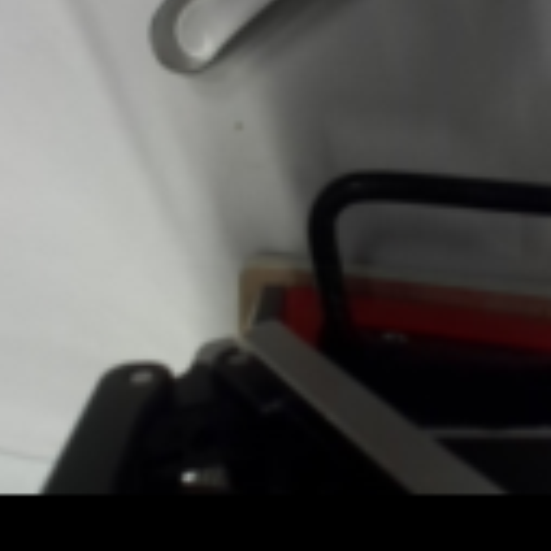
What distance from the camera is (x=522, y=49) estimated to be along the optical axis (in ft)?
0.503

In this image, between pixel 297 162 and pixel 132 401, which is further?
pixel 297 162

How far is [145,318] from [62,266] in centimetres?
3.9

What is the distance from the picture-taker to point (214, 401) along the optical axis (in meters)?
0.108

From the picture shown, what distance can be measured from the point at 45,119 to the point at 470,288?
164 mm

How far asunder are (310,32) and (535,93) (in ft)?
0.248

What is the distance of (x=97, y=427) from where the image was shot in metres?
0.093

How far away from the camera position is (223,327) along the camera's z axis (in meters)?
0.220

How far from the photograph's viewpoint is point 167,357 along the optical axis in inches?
9.10

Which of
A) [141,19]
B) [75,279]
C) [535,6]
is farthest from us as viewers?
[75,279]

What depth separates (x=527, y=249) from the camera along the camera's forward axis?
0.591ft

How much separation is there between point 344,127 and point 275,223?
44 millimetres

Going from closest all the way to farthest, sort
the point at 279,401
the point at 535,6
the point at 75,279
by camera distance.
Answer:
1. the point at 279,401
2. the point at 535,6
3. the point at 75,279

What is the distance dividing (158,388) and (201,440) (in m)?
0.015

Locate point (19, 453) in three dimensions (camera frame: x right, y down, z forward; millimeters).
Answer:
(-121, 84, 272)

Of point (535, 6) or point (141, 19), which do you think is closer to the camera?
point (535, 6)

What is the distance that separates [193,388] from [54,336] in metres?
0.147

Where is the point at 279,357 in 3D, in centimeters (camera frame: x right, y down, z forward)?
(0.1, 1.6, 10.4)

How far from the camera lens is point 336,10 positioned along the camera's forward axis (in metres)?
0.159

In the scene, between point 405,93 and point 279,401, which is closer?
point 279,401

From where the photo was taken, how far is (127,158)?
0.637 ft

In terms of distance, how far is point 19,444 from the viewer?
0.269 metres

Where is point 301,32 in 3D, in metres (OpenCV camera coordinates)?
(0.008, -0.079, 0.163)
